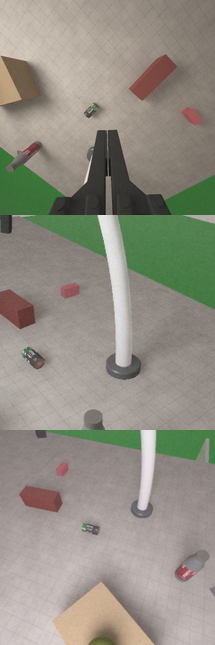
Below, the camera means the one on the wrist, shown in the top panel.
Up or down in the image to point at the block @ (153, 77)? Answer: Should be up.
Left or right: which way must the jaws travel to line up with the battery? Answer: The battery? left.
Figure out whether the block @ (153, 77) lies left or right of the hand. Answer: Going by the photo, right.
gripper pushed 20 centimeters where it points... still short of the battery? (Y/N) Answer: Y
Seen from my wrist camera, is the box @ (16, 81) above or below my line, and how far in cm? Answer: Just 2.5 centimeters up.
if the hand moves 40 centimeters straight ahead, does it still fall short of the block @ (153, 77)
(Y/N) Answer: N
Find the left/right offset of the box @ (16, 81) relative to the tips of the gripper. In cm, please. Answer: I'd say 30.2 centimeters to the left.
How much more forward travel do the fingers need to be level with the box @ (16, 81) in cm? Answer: About 25.9 centimeters, forward only.
